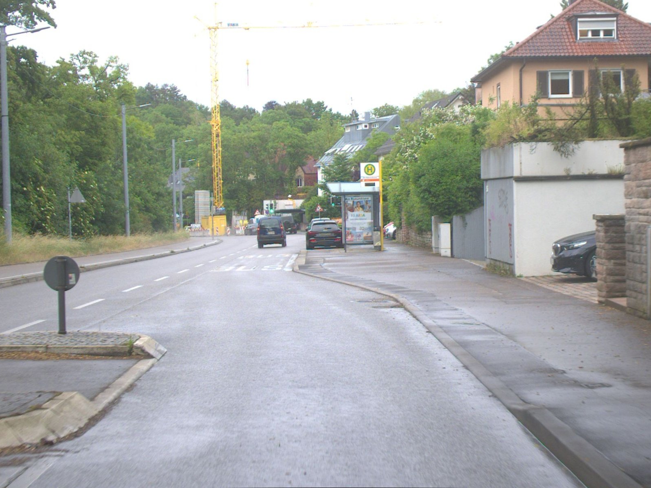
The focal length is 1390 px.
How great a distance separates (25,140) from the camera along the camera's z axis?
6461 cm

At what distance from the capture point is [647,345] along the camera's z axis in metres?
15.7

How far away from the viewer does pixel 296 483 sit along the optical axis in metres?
8.10

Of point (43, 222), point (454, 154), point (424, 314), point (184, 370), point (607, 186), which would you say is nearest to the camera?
point (184, 370)

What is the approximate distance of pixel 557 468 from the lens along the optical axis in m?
8.50

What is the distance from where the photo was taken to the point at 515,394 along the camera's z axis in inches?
464

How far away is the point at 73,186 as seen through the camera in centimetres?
6747

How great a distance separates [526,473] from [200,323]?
11784mm

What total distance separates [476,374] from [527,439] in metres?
3.69

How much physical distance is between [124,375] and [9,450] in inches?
160

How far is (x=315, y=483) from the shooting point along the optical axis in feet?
26.3

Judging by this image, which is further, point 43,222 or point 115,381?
point 43,222

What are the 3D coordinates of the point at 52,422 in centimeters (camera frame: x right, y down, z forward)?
(-187, 122, 959)

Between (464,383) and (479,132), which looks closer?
(464,383)

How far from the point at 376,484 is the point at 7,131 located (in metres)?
57.1

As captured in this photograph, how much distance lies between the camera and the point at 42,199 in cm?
6195

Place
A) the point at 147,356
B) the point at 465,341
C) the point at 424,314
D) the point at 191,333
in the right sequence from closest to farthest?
the point at 147,356, the point at 465,341, the point at 191,333, the point at 424,314

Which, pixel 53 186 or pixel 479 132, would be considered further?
pixel 53 186

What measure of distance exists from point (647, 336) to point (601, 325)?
5.41 feet

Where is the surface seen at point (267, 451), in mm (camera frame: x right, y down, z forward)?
(-383, 1354, 9181)

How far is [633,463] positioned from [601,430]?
1297mm

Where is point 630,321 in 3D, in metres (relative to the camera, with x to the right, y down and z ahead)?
(4.06, 1.03, 18.54)

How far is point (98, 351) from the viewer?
14.8 m
